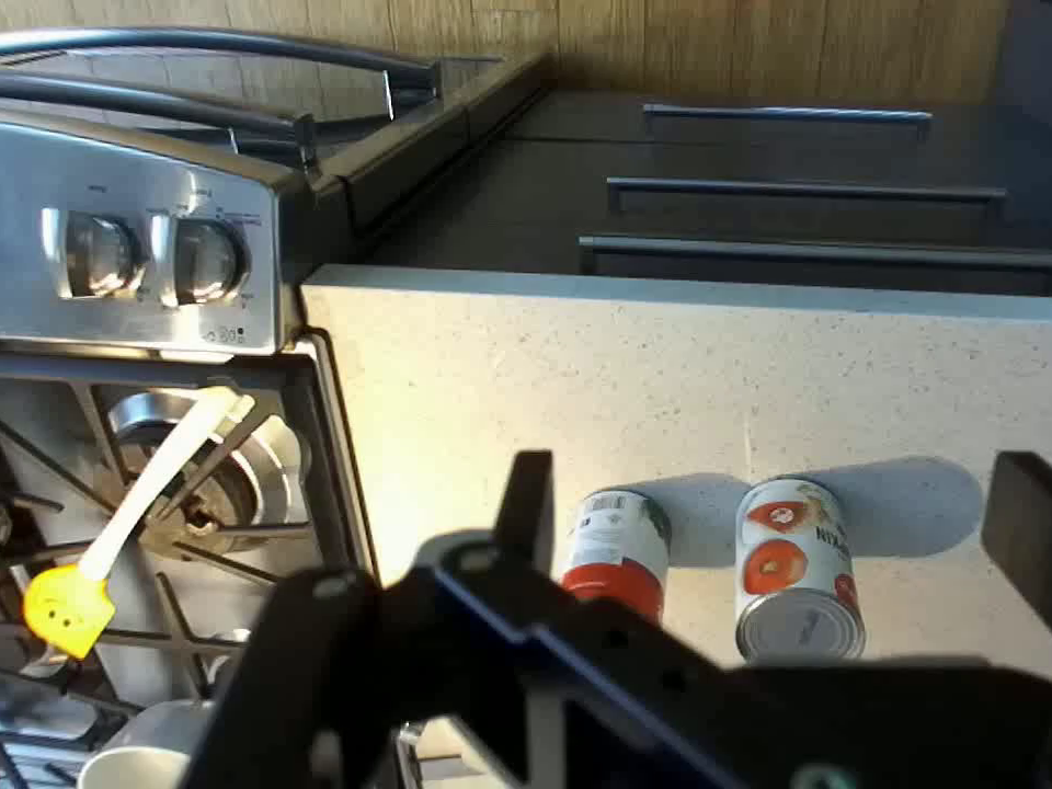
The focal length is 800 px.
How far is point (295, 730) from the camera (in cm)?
8.3
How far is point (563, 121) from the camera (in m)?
1.021
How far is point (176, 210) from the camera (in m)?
0.493
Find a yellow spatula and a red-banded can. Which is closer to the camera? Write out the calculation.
Yellow spatula: pixel (68, 603), depth ≈ 61.2 cm
Red-banded can: pixel (616, 548), depth ≈ 51.1 cm
Depths: 51.1 < 61.2
Answer: red-banded can
